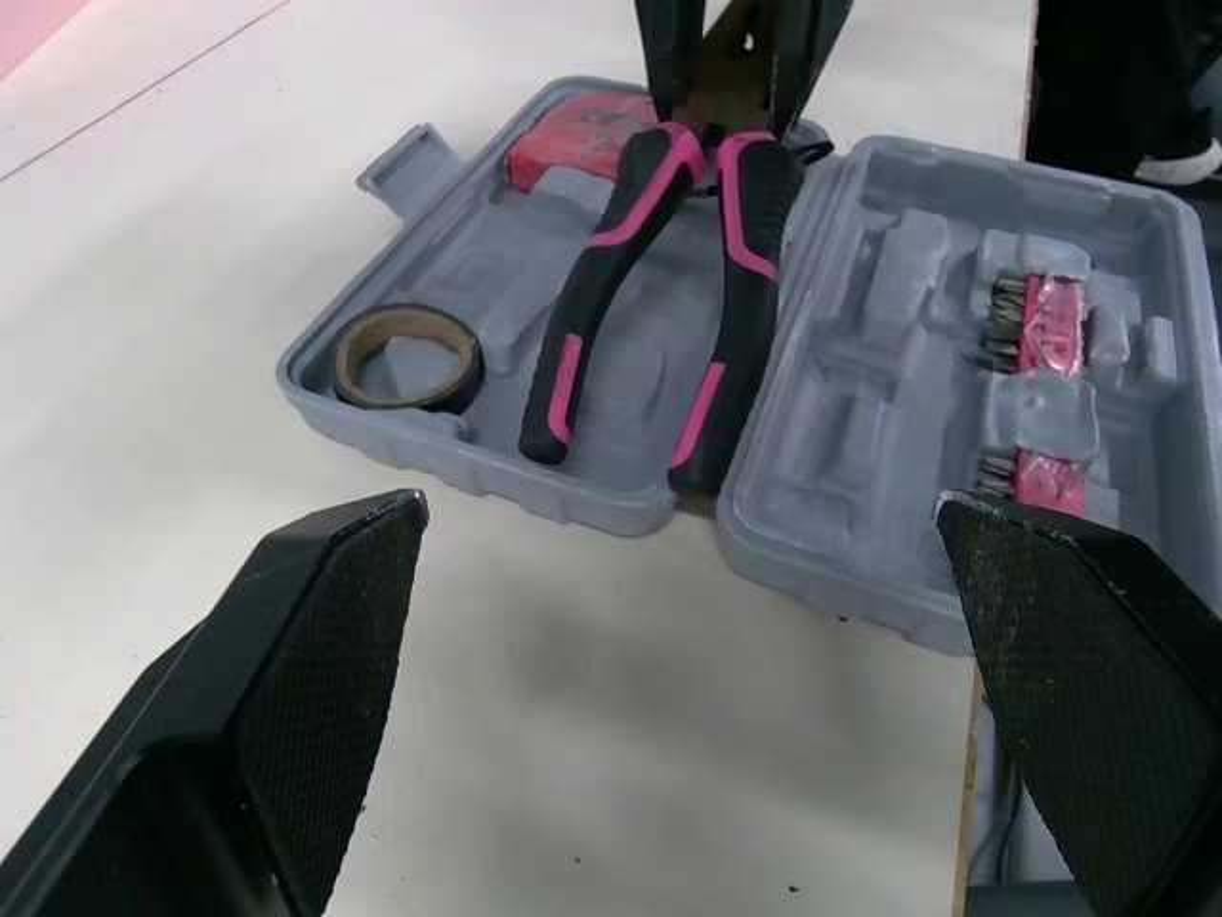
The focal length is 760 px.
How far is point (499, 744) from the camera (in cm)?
16.6
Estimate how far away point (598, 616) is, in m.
0.185
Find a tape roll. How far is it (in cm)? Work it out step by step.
Position in the image: (363, 339)
Edge pixels: (333, 354), (481, 361)
Span in the image = √((481 - 333)² + (361 - 354)²) = 148 px
Physical span ≈ 4.5 cm
Distance = focal length × physical span / span in the image = 760 × 4.5 / 148 = 23.1 cm
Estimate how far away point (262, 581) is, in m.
0.070
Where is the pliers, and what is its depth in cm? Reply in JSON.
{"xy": [732, 86], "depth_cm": 21.9}
